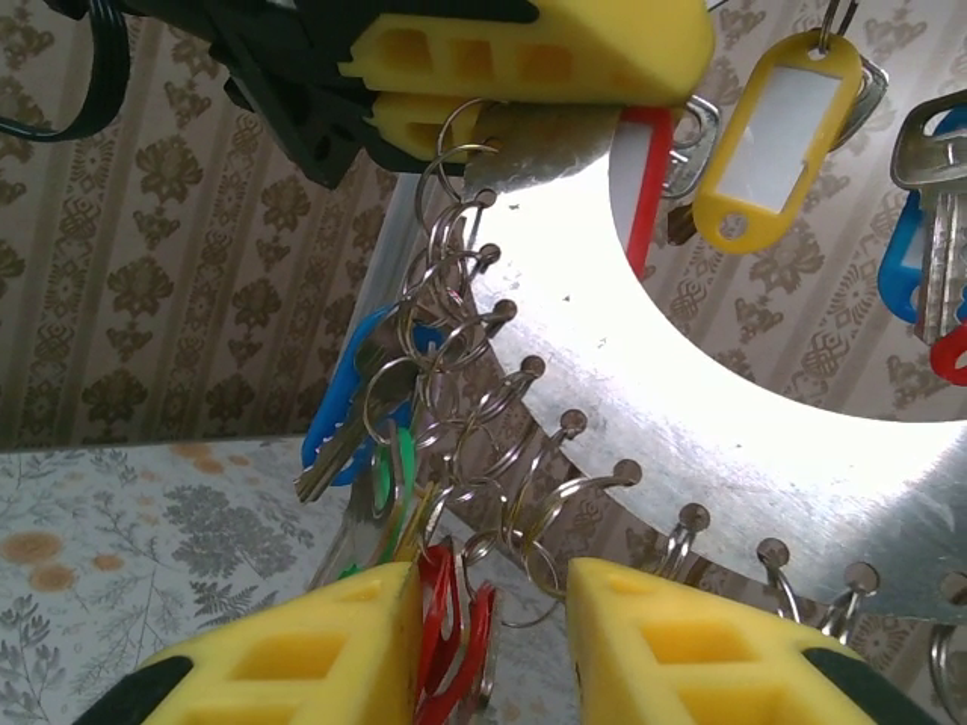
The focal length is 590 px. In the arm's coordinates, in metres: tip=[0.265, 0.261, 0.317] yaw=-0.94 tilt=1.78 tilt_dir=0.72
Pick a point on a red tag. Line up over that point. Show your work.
Red tag: at (451, 642)
Where the gripper would land: (472, 644)
Offset right in the picture ≈ -0.004 m
Offset up in the picture ≈ 0.000 m
Picture right, in the arm's axes = (cos(yaw), sin(yaw)) = (cos(-0.94), sin(-0.94)) = (0.590, -0.808)
Picture up, in the arm's axes = (-sin(yaw), cos(yaw)) = (0.808, 0.590)
Move = offset right × picture right + offset up × picture up = -0.004 × (0.590, -0.808) + 0.000 × (0.808, 0.590) = (-0.002, 0.003) m
New position = tip + move = (0.265, 0.261) + (-0.002, 0.003) = (0.263, 0.264) m
Length of the move = √((-0.002)² + 0.003²) = 0.004 m
Lined up already (within 0.02 m)? 0.004 < 0.02, so yes
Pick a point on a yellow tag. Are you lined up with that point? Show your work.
Yellow tag: at (778, 129)
Where the gripper would land: (472, 644)
Offset right in the picture ≈ 0.030 m
Offset up in the picture ≈ 0.045 m
Picture right, in the arm's axes = (cos(yaw), sin(yaw)) = (cos(-0.94), sin(-0.94)) = (0.590, -0.808)
Picture up, in the arm's axes = (-sin(yaw), cos(yaw)) = (0.808, 0.590)
Move = offset right × picture right + offset up × picture up = 0.030 × (0.590, -0.808) + 0.045 × (0.808, 0.590) = (0.054, 0.002) m
New position = tip + move = (0.265, 0.261) + (0.054, 0.002) = (0.319, 0.263) m
Length of the move = √(0.054² + 0.002²) = 0.054 m
Lined up (within 0.02 m)? 0.054 ≥ 0.02, so no
